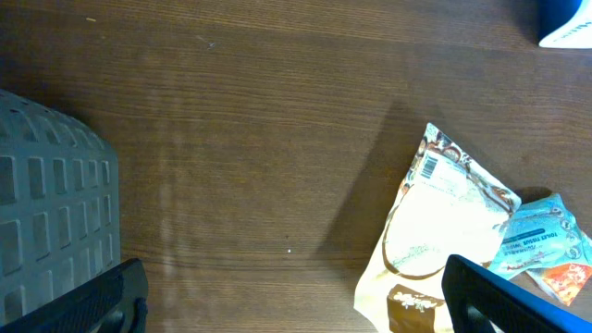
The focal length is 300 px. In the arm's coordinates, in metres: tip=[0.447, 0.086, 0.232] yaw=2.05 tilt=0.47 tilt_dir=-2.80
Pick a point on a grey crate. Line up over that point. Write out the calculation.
Grey crate: at (58, 162)
Going straight down, the gripper lands at: (281, 198)
Error right in the image ~ -0.163 m
Error up in the image ~ 0.035 m
Image right, in the arm's axes = (cos(yaw), sin(yaw)) = (cos(2.05), sin(2.05)) = (-0.461, 0.887)
Image up, in the arm's axes = (-sin(yaw), cos(yaw)) = (-0.887, -0.461)
Move = error right * image right + error up * image up = -0.163 * (-0.461, 0.887) + 0.035 * (-0.887, -0.461) = (0.044, -0.161) m
Goal = tip + move = (0.447, 0.086) + (0.044, -0.161) = (0.491, -0.075) m
Length of the move = sqrt(0.044**2 + (-0.161)**2) = 0.167 m
Lined up to begin with (within 0.02 m)? 0.167 >= 0.02, so no
